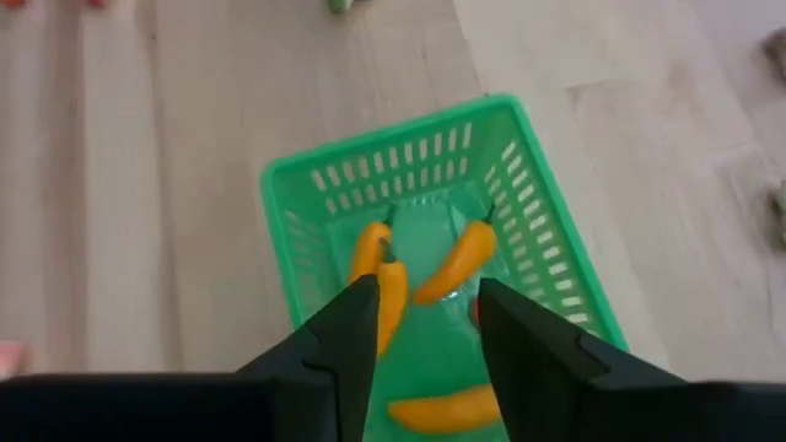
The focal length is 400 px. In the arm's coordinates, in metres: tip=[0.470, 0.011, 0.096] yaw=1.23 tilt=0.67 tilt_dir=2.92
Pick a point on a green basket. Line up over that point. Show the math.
Green basket: pixel (457, 160)
Going straight down, the gripper lands at: (433, 317)
Error right in the picture ≈ 0.012 m
Error up in the picture ≈ 0.073 m
Picture right, in the arm's axes = (cos(yaw), sin(yaw)) = (cos(1.23), sin(1.23)) = (0.334, 0.942)
Picture up, in the arm's axes = (-sin(yaw), cos(yaw)) = (-0.942, 0.334)
Move = error right · picture right + error up · picture up = 0.012 · (0.334, 0.942) + 0.073 · (-0.942, 0.334) = (-0.065, 0.036) m
New position = tip + move = (0.470, 0.011) + (-0.065, 0.036) = (0.405, 0.047) m
Length of the move = √((-0.065)² + 0.036²) = 0.074 m
Already lined up (within 0.02 m)? 0.074 ≥ 0.02, so no
